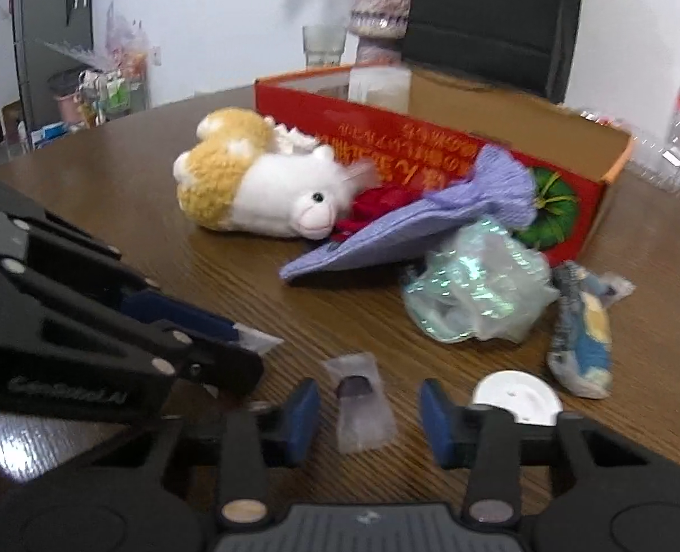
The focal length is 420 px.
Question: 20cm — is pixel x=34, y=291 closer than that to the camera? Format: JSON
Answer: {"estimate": true}

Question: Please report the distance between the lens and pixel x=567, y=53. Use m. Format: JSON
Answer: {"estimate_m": 0.507}

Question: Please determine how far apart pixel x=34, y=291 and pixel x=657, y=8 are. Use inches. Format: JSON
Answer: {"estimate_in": 29.3}

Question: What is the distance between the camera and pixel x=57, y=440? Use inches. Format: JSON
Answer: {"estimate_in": 5.9}

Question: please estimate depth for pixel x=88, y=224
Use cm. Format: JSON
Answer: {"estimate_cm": 29.7}

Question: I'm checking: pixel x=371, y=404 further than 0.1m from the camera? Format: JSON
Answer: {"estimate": true}

